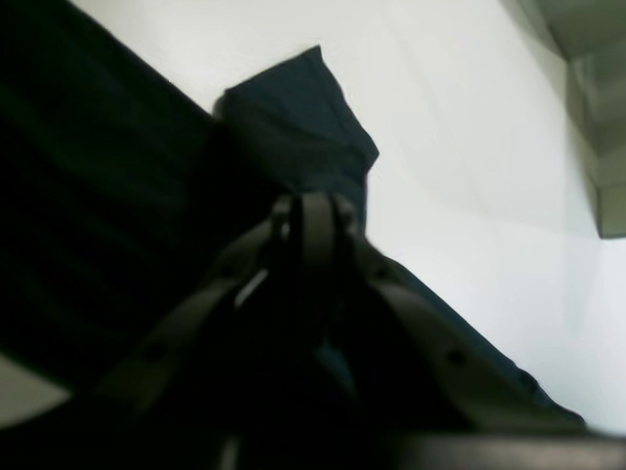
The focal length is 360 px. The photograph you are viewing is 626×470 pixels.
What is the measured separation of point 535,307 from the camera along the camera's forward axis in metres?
0.44

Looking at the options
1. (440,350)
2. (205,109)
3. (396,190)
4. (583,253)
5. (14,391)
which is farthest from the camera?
(583,253)

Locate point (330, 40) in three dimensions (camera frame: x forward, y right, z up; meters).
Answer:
(0.302, 0.015, 0.161)

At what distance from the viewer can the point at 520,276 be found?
1.401 ft

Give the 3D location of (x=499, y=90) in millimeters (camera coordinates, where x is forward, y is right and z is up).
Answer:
(477, 243, 188)

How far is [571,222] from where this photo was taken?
55.1 centimetres

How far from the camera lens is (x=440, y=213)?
0.35 m

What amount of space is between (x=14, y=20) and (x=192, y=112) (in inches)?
3.22

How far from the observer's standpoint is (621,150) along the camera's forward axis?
0.67 m

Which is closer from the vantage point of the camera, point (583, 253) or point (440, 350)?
point (440, 350)

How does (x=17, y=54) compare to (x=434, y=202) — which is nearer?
(x=17, y=54)

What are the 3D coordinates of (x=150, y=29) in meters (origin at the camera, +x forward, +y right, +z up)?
(0.210, -0.095, 0.120)

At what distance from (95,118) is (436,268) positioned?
28.2 cm

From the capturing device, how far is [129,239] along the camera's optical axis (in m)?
0.17

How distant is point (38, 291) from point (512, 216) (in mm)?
458

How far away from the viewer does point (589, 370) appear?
1.672 feet

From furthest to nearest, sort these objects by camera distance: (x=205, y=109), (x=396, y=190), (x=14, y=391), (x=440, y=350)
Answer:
(x=396, y=190)
(x=205, y=109)
(x=14, y=391)
(x=440, y=350)

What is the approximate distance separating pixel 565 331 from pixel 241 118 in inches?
19.59

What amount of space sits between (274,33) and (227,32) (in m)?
0.04

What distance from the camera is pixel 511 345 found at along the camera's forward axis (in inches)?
15.33

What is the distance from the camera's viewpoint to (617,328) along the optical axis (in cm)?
60.5

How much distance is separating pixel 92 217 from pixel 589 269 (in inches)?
26.22

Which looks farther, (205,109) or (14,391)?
(205,109)
